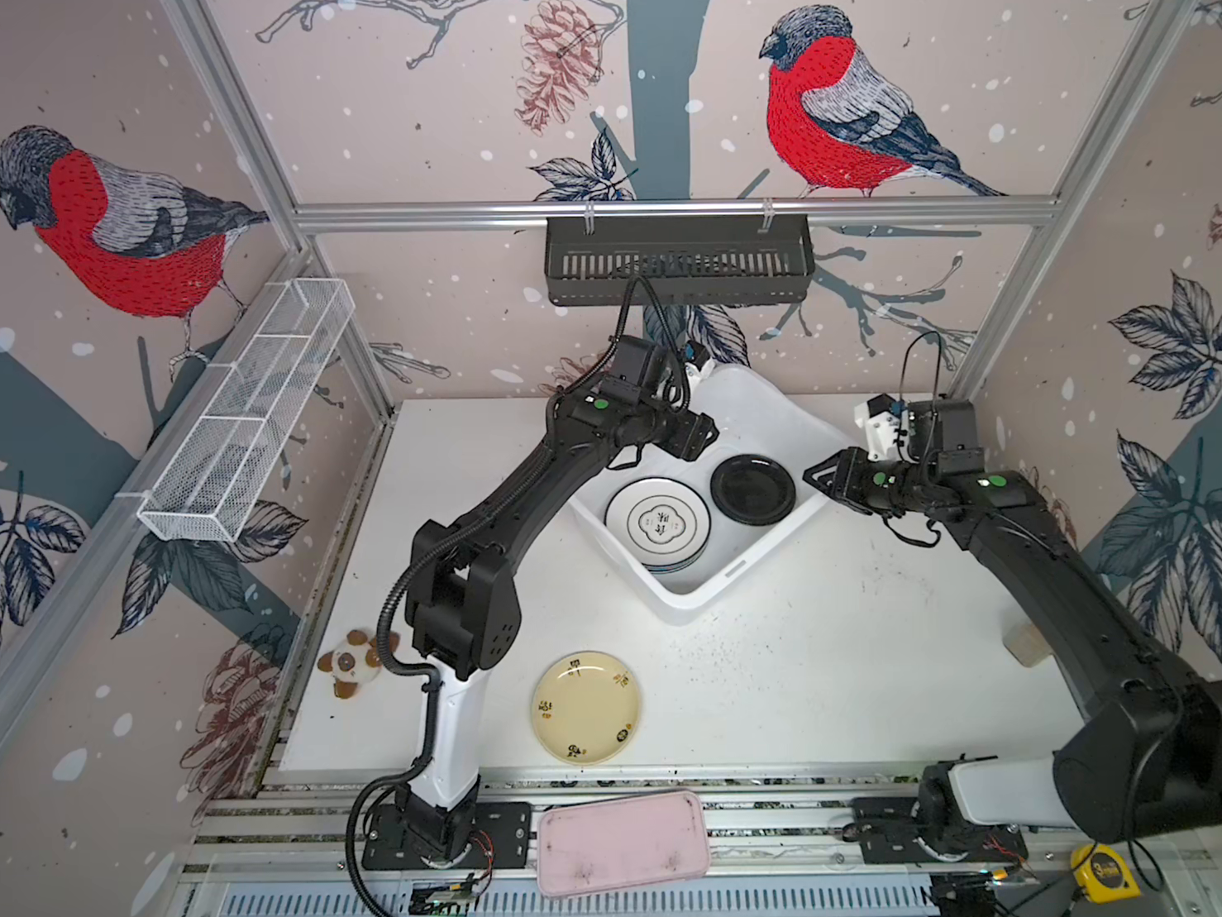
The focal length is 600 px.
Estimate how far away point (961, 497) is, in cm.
57.1
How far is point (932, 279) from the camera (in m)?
1.070
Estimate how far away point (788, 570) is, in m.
0.993
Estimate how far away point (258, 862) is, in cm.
74.2
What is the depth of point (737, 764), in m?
0.815
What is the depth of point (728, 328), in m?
1.162
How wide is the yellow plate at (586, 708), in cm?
15.6
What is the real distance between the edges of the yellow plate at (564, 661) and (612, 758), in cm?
14.7
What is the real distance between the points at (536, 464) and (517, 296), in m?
0.594
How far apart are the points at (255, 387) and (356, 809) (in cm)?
55.8
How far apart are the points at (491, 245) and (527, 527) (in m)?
0.635
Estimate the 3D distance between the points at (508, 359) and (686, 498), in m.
0.448
